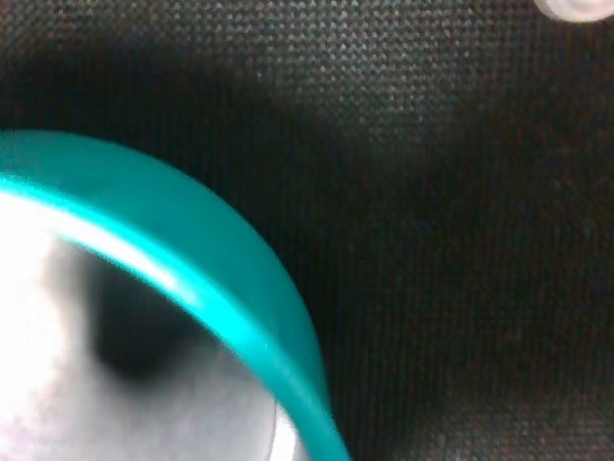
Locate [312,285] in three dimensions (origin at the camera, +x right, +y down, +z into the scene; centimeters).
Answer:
(0.1, 1.1, 16.4)

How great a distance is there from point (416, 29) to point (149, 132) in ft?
0.17

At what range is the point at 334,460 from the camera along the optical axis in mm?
100

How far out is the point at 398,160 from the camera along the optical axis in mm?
160

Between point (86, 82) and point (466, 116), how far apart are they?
0.234 feet

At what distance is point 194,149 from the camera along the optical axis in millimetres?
156

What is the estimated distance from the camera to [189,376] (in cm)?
16.6

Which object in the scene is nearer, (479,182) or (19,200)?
(19,200)

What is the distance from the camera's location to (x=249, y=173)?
0.519 feet

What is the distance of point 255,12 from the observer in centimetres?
15.2

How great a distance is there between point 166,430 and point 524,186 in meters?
0.09

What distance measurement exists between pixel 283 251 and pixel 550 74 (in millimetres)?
60

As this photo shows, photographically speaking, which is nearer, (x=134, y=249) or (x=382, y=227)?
(x=134, y=249)

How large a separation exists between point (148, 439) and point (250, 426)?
0.02 m

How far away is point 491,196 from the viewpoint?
6.38 inches

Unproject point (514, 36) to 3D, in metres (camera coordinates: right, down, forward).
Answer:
(0.038, -0.036, 0.156)

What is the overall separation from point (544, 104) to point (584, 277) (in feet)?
0.12

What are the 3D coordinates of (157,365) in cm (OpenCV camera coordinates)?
(-3.0, 2.7, 16.5)

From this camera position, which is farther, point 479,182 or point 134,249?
point 479,182

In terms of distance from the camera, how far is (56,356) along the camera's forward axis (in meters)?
0.16

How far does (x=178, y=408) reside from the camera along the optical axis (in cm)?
16.7
